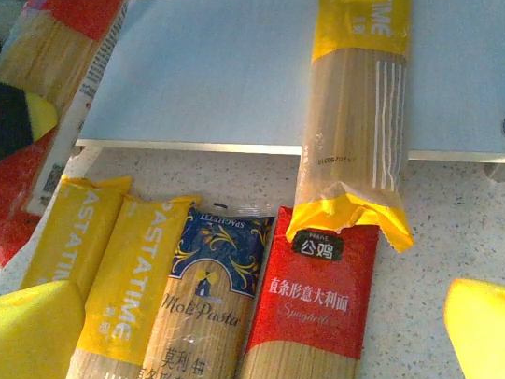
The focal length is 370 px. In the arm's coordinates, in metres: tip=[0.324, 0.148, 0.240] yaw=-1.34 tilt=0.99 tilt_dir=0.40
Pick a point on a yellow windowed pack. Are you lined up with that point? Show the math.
Yellow windowed pack: pixel (360, 94)
Going straight down, the gripper lands at: (330, 342)
Offset right in the image ≈ 0.044 m
Offset up in the image ≈ 0.159 m
Image right, in the arm's axes = (cos(yaw), sin(yaw)) = (cos(-1.34), sin(-1.34)) = (0.229, -0.973)
Image up, in the arm's axes = (-sin(yaw), cos(yaw)) = (0.973, 0.229)
Move = offset right × image right + offset up × image up = 0.044 × (0.229, -0.973) + 0.159 × (0.973, 0.229) = (0.165, -0.006) m
New position = tip + move = (0.324, 0.148) + (0.165, -0.006) = (0.489, 0.142) m
Length of the move = √(0.165² + (-0.006)²) = 0.165 m
Lined up (within 0.02 m)? 0.165 ≥ 0.02, so no
